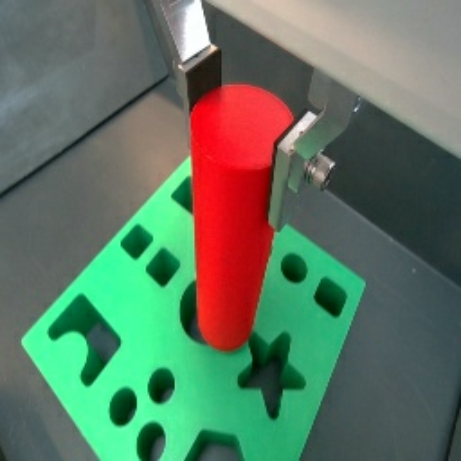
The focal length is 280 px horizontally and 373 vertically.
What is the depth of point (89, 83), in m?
0.448
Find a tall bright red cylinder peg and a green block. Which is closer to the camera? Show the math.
Tall bright red cylinder peg: at (235, 128), depth ≈ 13.2 cm
Green block: at (121, 350), depth ≈ 24.2 cm
Compare the depths: 13.2 < 24.2
Closer to the camera: tall bright red cylinder peg
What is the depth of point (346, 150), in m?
0.357
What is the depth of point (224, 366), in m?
0.237
